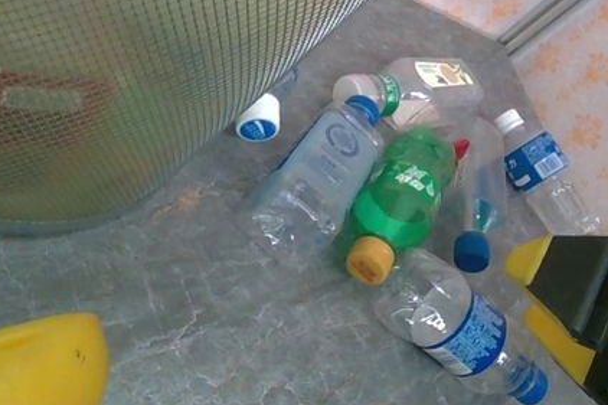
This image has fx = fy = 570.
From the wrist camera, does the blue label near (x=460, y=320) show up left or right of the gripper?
Right.
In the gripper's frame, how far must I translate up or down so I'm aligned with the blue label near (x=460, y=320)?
0.211 metres down.
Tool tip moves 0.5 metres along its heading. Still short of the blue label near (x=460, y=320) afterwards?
No.
